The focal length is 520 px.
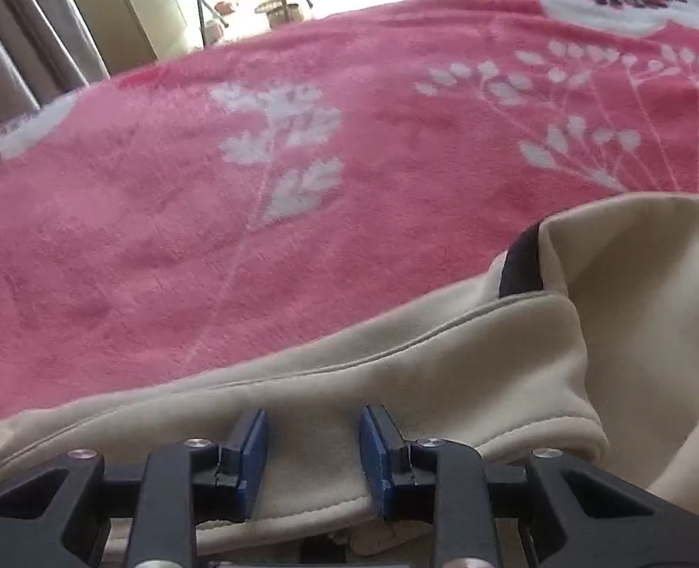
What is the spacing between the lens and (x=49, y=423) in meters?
0.14

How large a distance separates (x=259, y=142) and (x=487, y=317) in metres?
0.20

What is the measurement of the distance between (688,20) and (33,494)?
436 mm

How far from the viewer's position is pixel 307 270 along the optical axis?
22.0cm

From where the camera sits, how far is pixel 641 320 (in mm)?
152

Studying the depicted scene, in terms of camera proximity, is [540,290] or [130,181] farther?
[130,181]

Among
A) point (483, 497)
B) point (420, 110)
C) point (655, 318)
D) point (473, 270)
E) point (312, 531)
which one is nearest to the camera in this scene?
point (483, 497)

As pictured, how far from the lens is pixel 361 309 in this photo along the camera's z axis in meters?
0.20

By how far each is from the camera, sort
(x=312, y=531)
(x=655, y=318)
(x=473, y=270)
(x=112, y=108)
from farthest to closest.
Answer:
(x=112, y=108) → (x=473, y=270) → (x=655, y=318) → (x=312, y=531)

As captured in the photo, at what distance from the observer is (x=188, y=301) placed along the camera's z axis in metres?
0.23

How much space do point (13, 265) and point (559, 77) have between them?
34.2 cm

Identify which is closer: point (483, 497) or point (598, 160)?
point (483, 497)

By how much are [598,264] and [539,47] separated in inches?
7.68

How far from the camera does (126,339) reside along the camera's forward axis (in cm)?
22.0

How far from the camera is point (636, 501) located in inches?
2.70

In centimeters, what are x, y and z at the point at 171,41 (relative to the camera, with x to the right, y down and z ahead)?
(-63.3, -88.6, 171.8)

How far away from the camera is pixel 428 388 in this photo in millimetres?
133

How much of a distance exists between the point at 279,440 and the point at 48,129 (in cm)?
41.2

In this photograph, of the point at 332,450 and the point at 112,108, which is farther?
the point at 112,108

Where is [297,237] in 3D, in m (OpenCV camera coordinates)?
(-0.023, -0.021, 0.234)

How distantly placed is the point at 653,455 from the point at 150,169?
0.977ft

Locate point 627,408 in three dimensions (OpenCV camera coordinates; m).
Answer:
(0.082, 0.036, 0.139)

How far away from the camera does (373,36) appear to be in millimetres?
350
